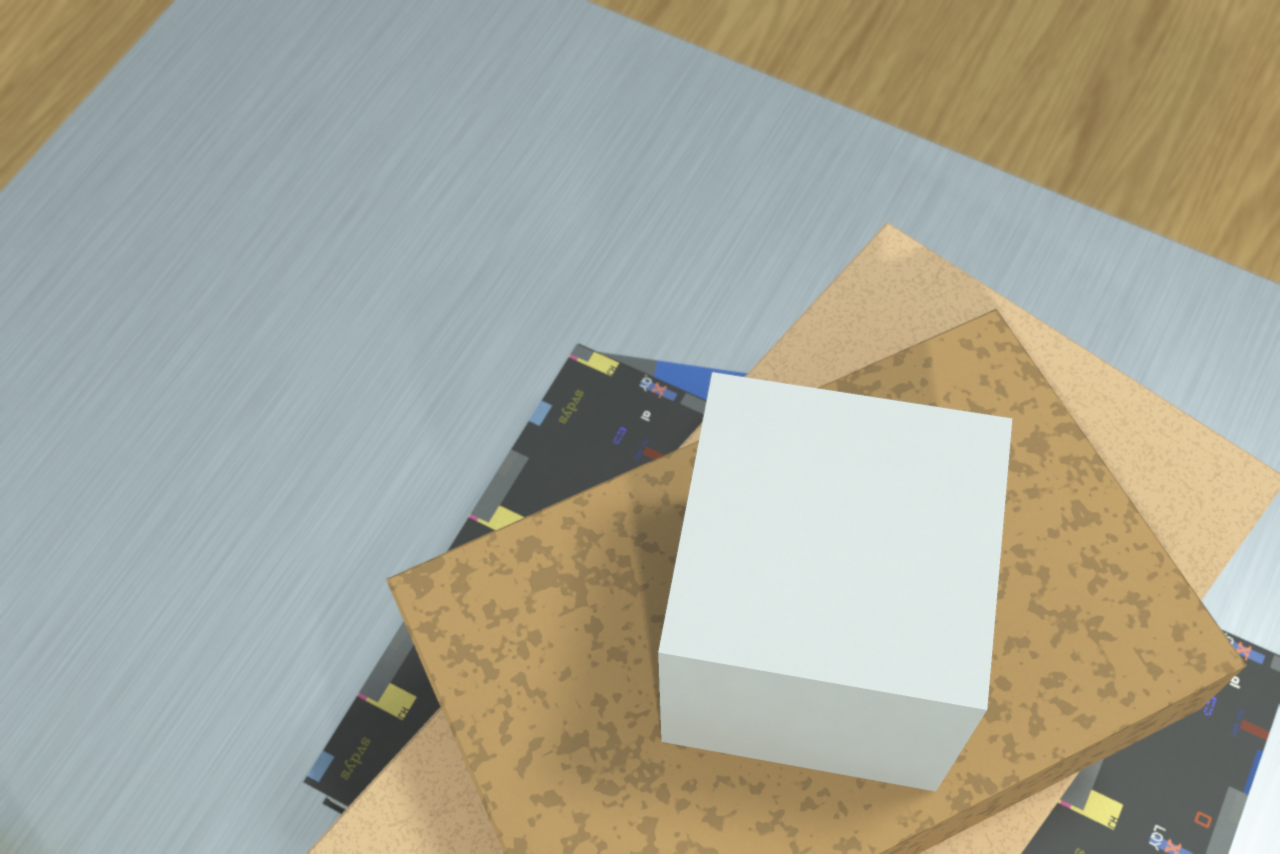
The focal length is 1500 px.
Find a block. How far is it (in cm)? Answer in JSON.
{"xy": [835, 582], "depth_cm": 24.5}
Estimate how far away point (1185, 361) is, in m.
0.449
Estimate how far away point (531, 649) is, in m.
0.295
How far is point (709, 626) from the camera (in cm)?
24.2
